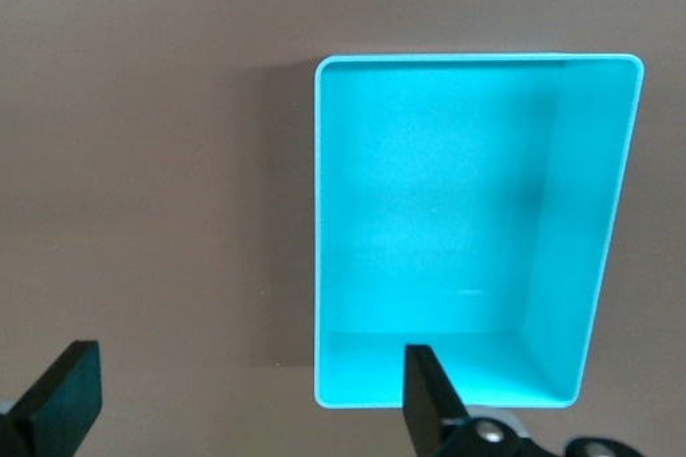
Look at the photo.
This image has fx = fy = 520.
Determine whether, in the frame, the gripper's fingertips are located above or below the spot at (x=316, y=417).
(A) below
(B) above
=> (B) above
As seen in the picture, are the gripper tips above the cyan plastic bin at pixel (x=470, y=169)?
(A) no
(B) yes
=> (A) no
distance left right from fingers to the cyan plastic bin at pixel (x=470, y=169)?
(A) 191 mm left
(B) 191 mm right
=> (B) 191 mm right
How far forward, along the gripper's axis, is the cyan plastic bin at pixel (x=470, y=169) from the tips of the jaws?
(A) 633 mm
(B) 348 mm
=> (B) 348 mm
